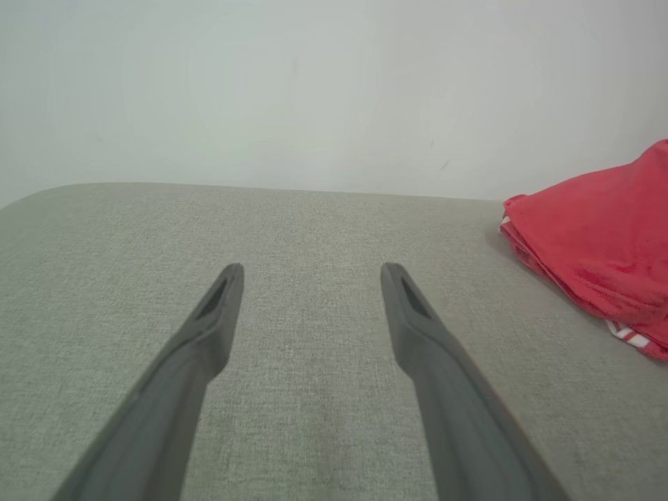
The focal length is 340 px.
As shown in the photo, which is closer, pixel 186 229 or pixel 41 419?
pixel 41 419

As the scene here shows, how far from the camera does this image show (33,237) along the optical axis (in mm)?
285

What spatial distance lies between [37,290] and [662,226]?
48.1 cm

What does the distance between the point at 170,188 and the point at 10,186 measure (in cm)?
38.9

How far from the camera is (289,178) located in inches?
23.29

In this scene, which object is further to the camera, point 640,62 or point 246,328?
point 640,62

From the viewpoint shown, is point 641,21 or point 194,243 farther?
point 641,21

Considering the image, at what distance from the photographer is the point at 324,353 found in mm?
204

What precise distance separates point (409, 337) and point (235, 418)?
0.411 feet

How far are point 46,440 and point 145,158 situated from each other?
50.6 centimetres

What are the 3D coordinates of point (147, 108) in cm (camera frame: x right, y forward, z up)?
(-29.2, 51.2, 22.5)

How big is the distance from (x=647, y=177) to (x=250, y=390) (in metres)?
0.37

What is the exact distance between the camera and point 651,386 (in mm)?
212

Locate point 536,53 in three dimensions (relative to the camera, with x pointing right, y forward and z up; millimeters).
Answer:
(308, 533, 301)

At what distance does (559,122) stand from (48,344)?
739 mm

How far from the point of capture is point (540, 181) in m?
0.64

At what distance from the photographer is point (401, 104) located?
1.813 ft

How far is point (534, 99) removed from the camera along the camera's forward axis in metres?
0.57

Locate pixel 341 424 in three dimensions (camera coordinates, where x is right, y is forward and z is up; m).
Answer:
(0.004, 0.171, -0.091)

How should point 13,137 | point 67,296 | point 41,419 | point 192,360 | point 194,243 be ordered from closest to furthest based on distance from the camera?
point 192,360 → point 41,419 → point 67,296 → point 194,243 → point 13,137

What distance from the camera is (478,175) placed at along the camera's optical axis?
0.62 meters

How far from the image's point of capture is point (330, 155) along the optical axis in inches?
22.88

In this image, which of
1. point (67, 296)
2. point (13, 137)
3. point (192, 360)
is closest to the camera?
point (192, 360)
